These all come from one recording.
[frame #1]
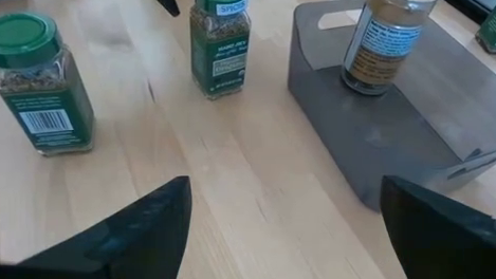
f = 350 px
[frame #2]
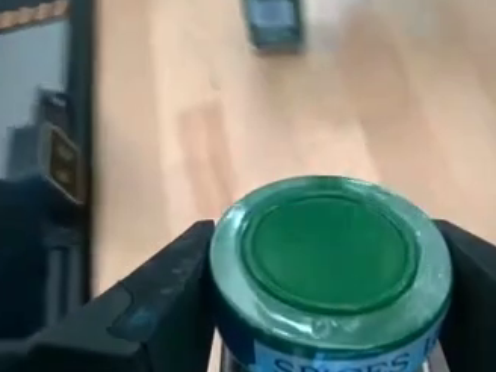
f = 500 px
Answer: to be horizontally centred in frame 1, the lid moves right.
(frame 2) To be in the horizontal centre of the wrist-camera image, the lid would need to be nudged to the left.
